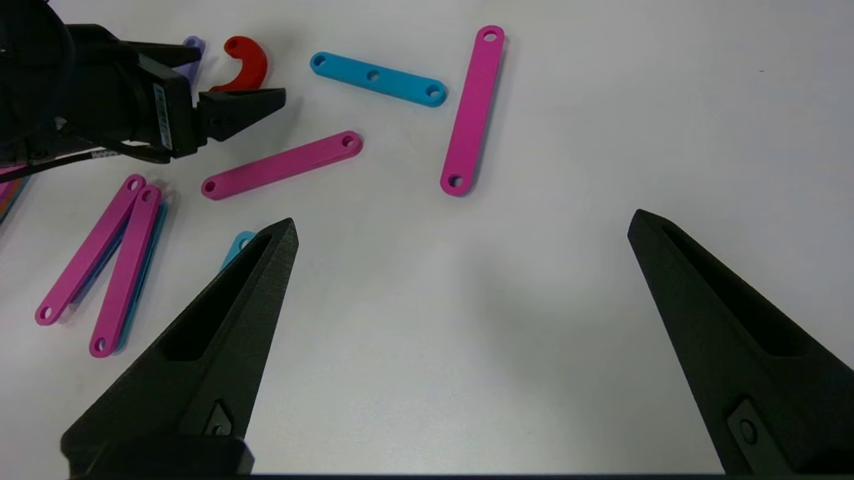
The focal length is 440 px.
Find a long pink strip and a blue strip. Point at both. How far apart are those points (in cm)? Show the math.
Long pink strip: pixel (90, 252), depth ≈ 32.7 cm
Blue strip: pixel (416, 89), depth ≈ 31.0 cm
Gap across the image ≈ 27.5 cm
Depth gap = 32.7 − 31.0 = 1.7 cm
Total distance = √(gap across the image² + depth gap²) = √(27.5² + 1.7²) = 27.6 cm
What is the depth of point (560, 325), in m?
0.247
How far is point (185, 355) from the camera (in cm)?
8.5
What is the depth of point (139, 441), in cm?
6.5
